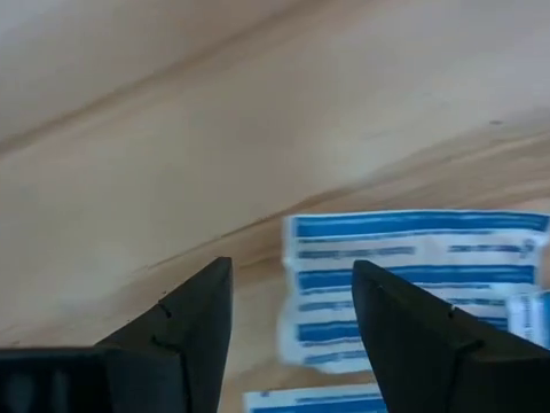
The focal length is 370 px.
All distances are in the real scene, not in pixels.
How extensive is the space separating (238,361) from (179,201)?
0.059 m

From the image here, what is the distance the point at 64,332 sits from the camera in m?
0.127

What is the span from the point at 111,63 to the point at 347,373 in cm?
12.8

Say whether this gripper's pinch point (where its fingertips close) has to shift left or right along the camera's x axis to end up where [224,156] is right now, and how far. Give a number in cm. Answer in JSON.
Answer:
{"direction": "left", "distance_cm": 2.2}

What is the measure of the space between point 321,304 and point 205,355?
0.056m

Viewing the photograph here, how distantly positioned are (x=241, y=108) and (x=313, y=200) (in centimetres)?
3.7

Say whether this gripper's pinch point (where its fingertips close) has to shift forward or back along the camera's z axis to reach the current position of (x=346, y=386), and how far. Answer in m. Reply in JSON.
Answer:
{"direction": "forward", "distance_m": 0.019}

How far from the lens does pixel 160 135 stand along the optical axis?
118 millimetres

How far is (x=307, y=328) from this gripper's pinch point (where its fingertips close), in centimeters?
2.5

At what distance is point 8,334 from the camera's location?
12.8 centimetres

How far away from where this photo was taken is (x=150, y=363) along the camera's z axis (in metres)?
0.046

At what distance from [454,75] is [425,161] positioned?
0.027 metres

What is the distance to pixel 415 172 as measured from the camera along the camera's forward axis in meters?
0.119

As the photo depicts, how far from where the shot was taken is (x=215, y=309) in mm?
81

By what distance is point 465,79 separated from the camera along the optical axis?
11.5cm

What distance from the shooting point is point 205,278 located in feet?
0.291

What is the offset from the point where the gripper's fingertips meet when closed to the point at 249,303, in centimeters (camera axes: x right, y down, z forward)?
(-1.5, 1.3, 1.5)

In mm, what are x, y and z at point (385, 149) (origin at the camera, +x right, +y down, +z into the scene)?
(34, -18, 118)

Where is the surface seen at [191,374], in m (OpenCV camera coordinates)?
(-0.015, 0.030, 0.064)

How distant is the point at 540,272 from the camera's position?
0.401 ft

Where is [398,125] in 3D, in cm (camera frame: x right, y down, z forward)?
(3.8, -2.5, 11.7)

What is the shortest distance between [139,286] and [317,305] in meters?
0.061
